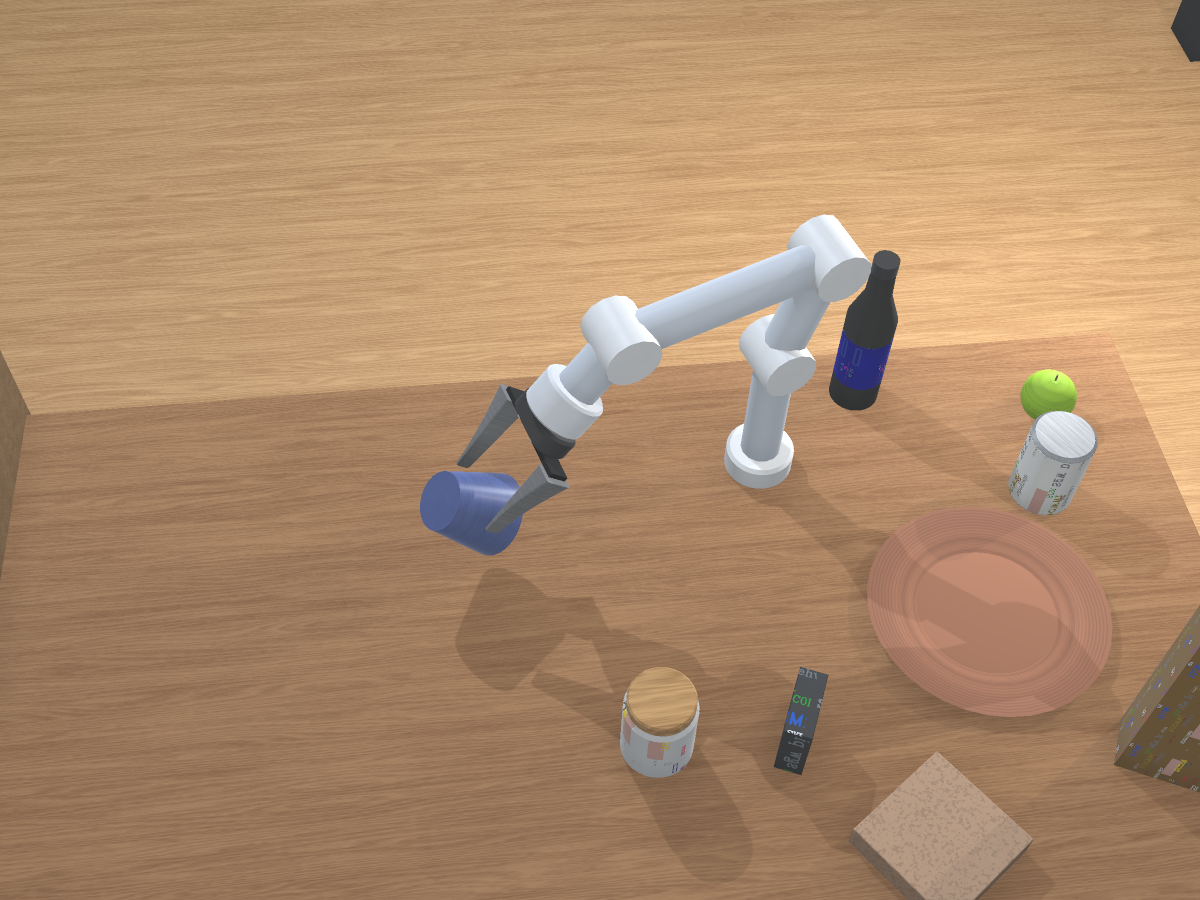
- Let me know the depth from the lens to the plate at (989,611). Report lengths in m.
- around 1.6 m
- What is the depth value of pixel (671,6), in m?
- around 3.3 m
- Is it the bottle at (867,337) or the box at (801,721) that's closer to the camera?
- the box
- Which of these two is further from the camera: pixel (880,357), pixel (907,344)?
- pixel (907,344)
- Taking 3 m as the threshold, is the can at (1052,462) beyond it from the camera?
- no
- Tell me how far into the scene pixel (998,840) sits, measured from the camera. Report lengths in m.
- around 1.4 m
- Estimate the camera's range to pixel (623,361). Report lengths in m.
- around 1.4 m
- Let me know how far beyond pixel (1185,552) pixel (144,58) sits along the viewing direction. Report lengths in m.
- around 1.5 m
